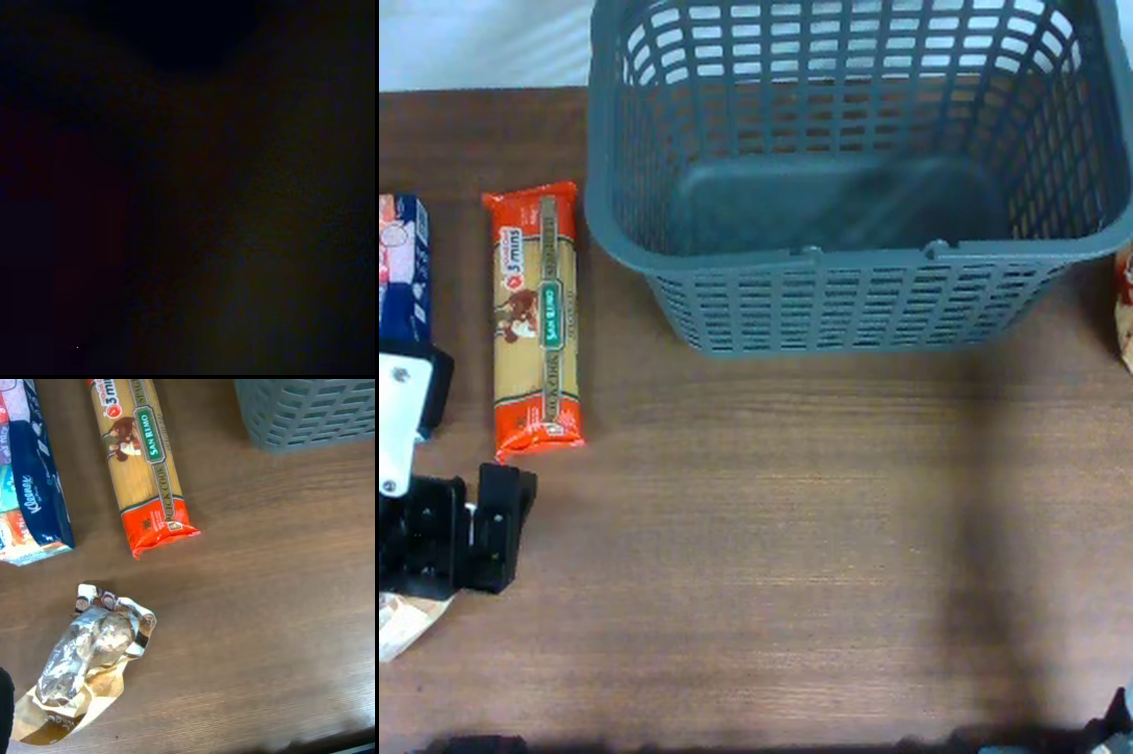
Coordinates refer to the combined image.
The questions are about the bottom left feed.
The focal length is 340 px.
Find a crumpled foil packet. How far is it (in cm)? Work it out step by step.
Pixel: (88, 660)
Edge pixels: (49, 657), (121, 694)
Apparent size = √((121 - 49)² + (694 - 657)²) = 81 px
Actual size ≈ 9.1 cm
Depth = focal length × actual size / apparent size = 340 × 9.1 / 81 = 38.2 cm
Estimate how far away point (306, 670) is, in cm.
43.3
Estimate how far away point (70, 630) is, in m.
0.381
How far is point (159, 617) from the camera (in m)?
0.429
